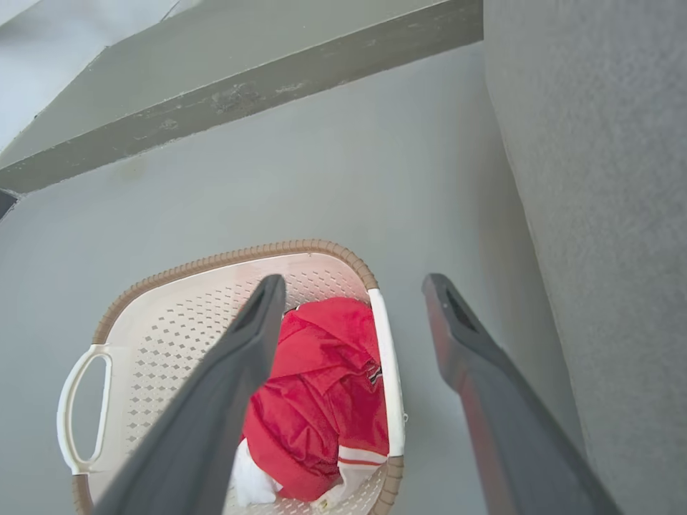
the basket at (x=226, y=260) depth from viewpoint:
31.9 centimeters
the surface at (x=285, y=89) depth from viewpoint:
54.7 centimeters
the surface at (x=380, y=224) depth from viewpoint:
43.0 centimeters
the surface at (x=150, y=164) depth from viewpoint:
63.8 centimeters
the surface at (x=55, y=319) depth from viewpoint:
55.9 centimeters
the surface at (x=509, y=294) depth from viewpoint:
34.7 centimeters
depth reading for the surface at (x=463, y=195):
41.0 centimeters
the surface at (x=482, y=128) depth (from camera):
43.9 centimeters
